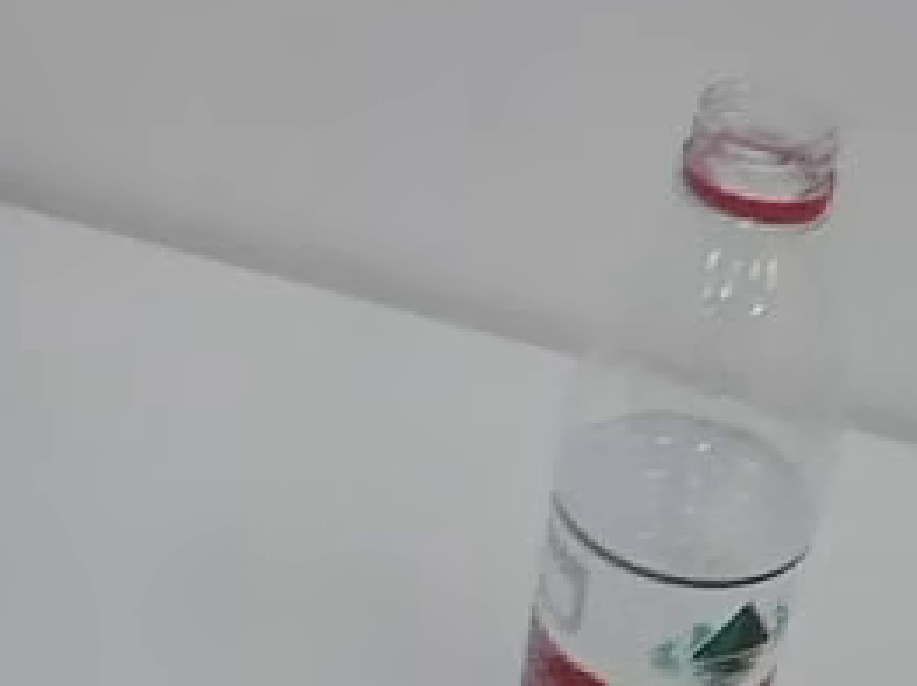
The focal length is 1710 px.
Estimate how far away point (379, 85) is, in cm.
63.0
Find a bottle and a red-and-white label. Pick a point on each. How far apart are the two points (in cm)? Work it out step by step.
Bottle: pixel (705, 411), depth ≈ 36.2 cm
Red-and-white label: pixel (649, 666), depth ≈ 39.2 cm
Difference across the image ≈ 5.7 cm
Depth difference = 39.2 - 36.2 = 3.0 cm
Straight-line distance = sqrt(difference across the image^2 + depth difference^2) = sqrt(5.7^2 + 3.0^2) = 6.4 cm
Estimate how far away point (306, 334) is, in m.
0.639
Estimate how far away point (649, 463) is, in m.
0.368
